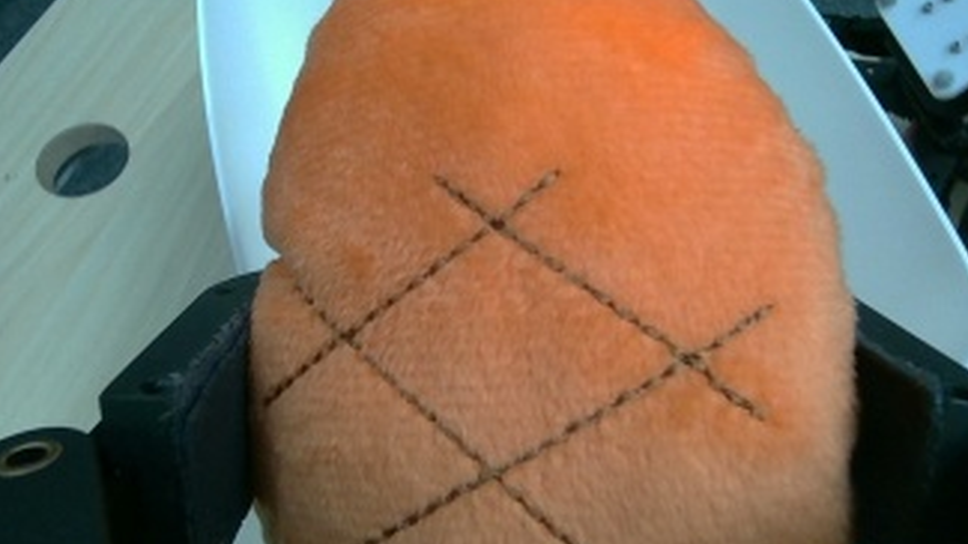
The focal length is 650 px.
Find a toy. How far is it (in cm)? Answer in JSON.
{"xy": [542, 282], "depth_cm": 6.5}
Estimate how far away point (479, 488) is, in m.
0.062
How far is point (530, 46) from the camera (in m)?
0.068
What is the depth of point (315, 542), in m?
0.067
